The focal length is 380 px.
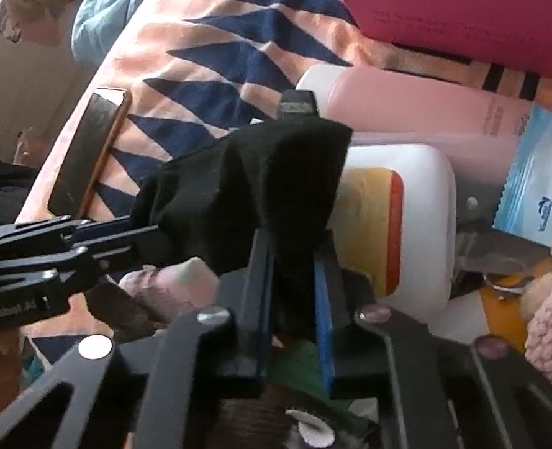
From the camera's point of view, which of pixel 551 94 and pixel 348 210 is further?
pixel 551 94

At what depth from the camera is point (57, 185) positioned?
0.37 metres

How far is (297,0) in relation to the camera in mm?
262

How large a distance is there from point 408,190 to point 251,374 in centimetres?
8.5

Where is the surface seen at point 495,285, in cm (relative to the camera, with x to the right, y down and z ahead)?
(9.1, 3.0, 14.1)

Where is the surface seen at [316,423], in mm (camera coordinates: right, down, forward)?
(14, 75, 127)

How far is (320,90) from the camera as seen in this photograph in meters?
0.20

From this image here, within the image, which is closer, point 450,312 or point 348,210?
point 348,210

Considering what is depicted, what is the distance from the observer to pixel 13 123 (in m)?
1.66

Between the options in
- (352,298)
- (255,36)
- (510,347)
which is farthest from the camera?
(255,36)

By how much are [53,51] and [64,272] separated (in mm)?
2027

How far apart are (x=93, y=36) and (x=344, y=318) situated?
3.002 feet

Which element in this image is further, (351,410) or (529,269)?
(351,410)

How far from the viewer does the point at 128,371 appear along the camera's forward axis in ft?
0.23

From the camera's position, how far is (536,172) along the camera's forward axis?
132 millimetres

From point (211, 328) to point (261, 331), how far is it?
0.035 feet

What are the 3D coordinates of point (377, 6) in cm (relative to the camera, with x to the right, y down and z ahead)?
(5.8, -12.0, 18.4)

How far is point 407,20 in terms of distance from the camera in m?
0.18

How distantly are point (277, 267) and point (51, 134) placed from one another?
2.12m

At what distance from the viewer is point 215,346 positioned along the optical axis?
0.259ft

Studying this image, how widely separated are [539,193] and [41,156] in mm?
1916

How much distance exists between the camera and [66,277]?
0.15 meters

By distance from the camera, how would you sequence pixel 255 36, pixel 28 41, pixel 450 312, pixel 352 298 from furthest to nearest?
1. pixel 28 41
2. pixel 255 36
3. pixel 450 312
4. pixel 352 298
